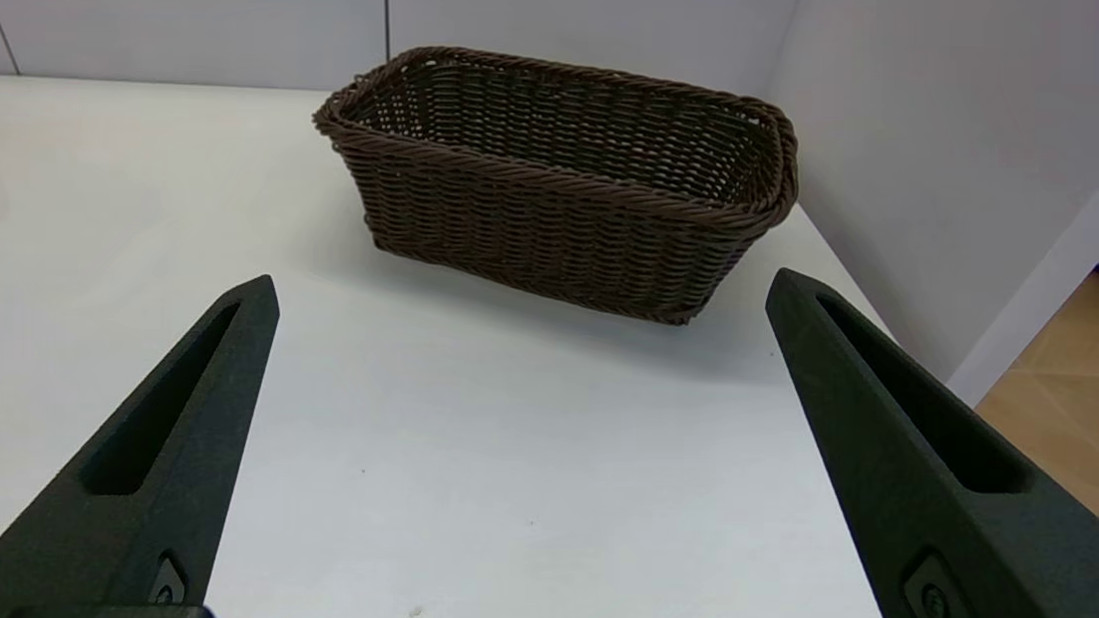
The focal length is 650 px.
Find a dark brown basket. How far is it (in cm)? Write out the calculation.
Location: (564, 177)
Edge pixels: (322, 135), (780, 224)
Size in the image = sqrt((780 - 322)^2 + (224 - 135)^2) = 467 px
Physical size ≈ 26.3 cm
Distance from the camera = focal length * physical size / size in the image = 650 * 26.3 / 467 = 36.6 cm
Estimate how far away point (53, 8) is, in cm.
65.8
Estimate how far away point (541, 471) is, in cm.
31.8
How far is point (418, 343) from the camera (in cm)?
38.9
